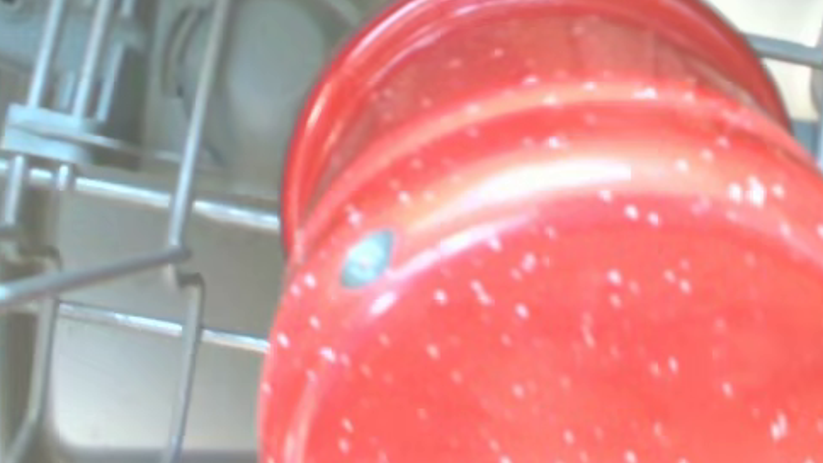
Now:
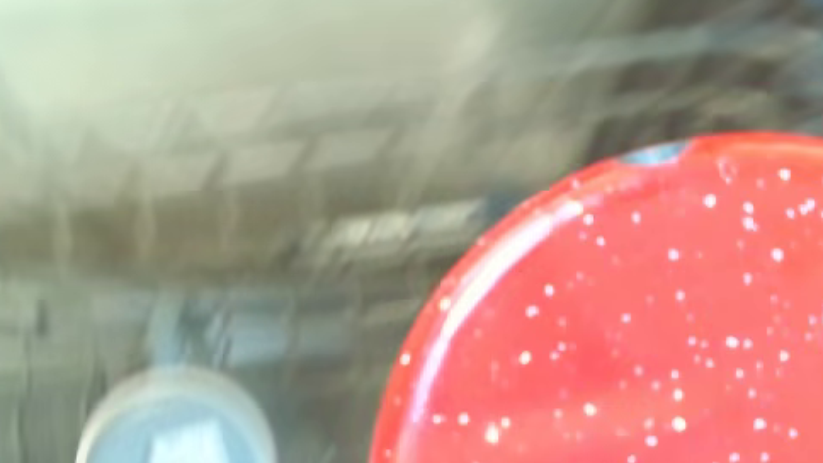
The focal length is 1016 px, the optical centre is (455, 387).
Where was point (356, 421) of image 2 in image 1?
out of view
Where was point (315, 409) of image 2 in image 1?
out of view
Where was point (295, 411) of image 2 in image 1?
out of view
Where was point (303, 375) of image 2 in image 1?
out of view
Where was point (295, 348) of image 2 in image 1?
out of view
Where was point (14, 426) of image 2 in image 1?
out of view
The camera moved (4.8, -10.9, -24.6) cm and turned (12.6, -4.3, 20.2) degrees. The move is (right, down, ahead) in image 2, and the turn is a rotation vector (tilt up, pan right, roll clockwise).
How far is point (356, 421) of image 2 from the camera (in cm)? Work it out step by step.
Match in image 1: out of view, so can't triangulate
Estimated depth: about 48.6 cm
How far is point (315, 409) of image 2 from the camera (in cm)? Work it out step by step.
Match in image 1: out of view, so can't triangulate
Estimated depth: about 48.4 cm
